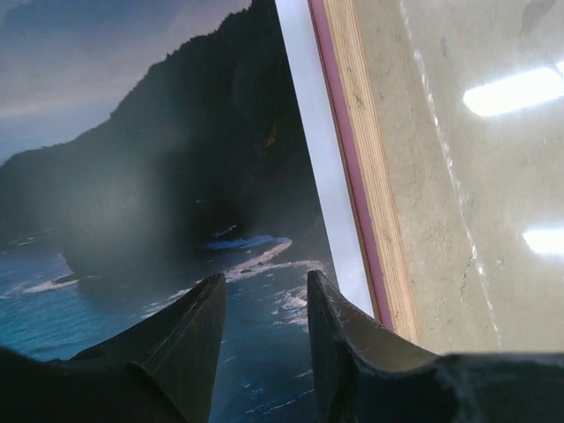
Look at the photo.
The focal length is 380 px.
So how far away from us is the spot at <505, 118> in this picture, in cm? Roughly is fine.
Depth: 22 cm.

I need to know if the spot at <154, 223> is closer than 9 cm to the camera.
No.

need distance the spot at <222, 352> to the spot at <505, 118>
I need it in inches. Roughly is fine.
Estimated: 8 in.

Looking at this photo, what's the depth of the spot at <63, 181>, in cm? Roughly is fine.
Estimated at 17 cm.

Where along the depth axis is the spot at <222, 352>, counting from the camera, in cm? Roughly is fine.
Roughly 20 cm from the viewpoint.

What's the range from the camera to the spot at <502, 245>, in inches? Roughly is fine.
Roughly 9 in from the viewpoint.

